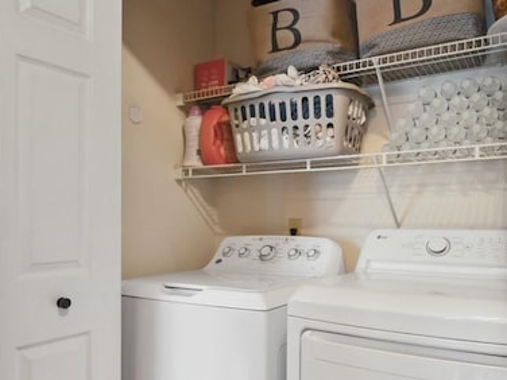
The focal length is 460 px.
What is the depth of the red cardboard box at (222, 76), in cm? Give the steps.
Edge pixels: (193, 80), (245, 70)
Actual size ≈ 25.8 cm
Size in pixels = √((245 − 193)² + (80 − 70)²) = 53 px
Depth = focal length × actual size ÷ size in pixels = 460 × 25.8 ÷ 53 = 223.9 cm
